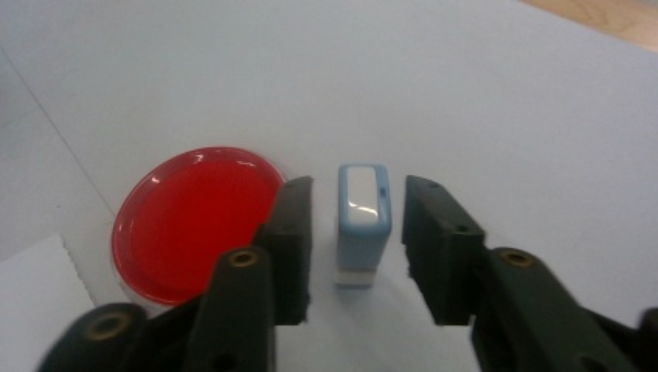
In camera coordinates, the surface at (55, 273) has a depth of 14.8 cm.
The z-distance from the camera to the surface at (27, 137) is 19.5 cm.
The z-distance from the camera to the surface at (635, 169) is 16.5 cm.
